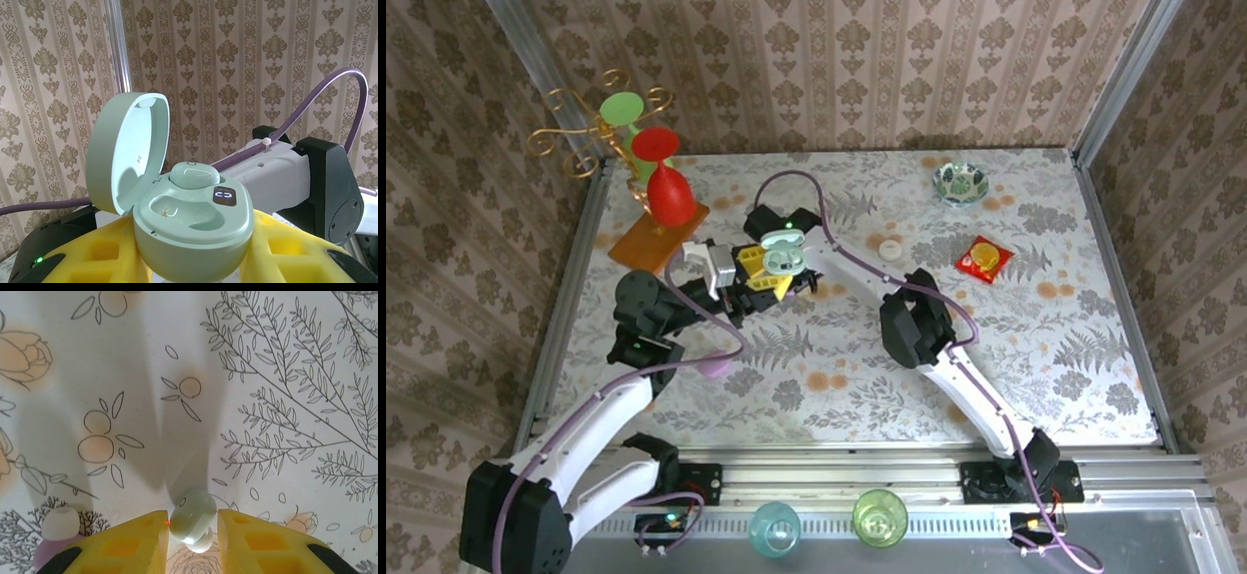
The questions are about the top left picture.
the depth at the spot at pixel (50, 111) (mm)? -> 625 mm.
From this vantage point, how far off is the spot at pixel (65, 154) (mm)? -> 678 mm.
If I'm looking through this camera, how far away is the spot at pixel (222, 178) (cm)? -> 10.1 cm.
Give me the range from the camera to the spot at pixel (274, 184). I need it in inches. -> 7.8 in.
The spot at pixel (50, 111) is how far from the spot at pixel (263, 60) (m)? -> 0.630 m.
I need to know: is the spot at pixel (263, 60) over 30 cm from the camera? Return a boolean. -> True
